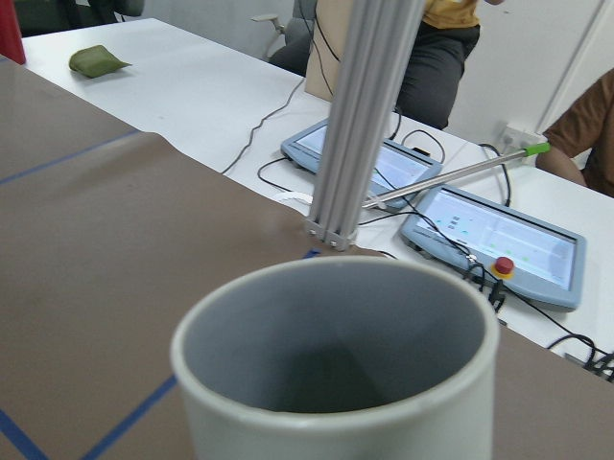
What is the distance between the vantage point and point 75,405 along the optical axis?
38.2 centimetres

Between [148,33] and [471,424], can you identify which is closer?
[471,424]

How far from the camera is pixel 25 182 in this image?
23.81 inches

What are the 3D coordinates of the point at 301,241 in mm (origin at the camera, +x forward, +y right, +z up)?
(586, -9, -18)

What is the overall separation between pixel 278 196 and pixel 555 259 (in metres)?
0.500

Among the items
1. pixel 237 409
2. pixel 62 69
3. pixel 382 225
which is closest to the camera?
pixel 237 409

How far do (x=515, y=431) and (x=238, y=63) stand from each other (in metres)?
1.233

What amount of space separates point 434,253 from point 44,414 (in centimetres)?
57.4

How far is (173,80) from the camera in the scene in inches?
46.90

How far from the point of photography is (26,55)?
1.189 m

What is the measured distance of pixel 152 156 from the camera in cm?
69.8

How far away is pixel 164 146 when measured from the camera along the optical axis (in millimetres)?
723

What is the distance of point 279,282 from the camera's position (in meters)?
0.175

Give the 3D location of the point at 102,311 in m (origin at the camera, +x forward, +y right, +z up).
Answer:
(0.461, -0.214, -0.087)

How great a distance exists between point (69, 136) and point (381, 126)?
1.700ft

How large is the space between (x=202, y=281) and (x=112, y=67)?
0.896 m

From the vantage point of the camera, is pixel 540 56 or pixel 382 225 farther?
pixel 540 56

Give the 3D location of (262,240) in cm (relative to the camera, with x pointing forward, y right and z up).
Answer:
(58.1, -6.0, -1.5)

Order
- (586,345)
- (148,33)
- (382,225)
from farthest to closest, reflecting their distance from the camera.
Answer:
(148,33) → (382,225) → (586,345)

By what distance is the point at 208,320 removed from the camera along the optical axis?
0.522 ft

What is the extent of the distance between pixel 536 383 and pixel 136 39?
56.21 inches

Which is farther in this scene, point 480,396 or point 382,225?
point 382,225

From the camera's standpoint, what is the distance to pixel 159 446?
1.201 feet
